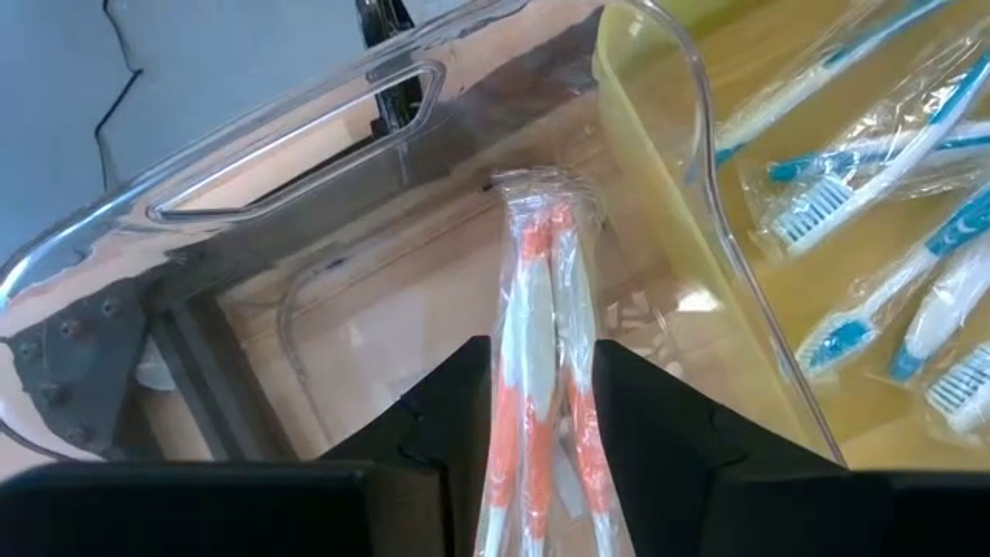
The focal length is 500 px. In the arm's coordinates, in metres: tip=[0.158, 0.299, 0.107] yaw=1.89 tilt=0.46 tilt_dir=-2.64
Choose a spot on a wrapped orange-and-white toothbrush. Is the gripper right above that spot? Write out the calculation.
Wrapped orange-and-white toothbrush: pixel (529, 331)
Where the gripper would land: (545, 357)
Offset right in the picture ≈ -0.005 m
Offset up in the picture ≈ 0.009 m
Picture right, in the arm's axes = (cos(yaw), sin(yaw)) = (cos(1.89), sin(1.89)) = (-0.314, 0.949)
Picture up, in the arm's axes = (-sin(yaw), cos(yaw)) = (-0.949, -0.314)
Move = offset right × picture right + offset up × picture up = -0.005 × (-0.314, 0.949) + 0.009 × (-0.949, -0.314) = (-0.007, -0.008) m
Goal = tip + move = (0.158, 0.299) + (-0.007, -0.008) = (0.151, 0.291) m
Distance to move = √((-0.007)² + (-0.008)²) = 0.011 m
Lined up (within 0.02 m)? 0.011 < 0.02, so yes
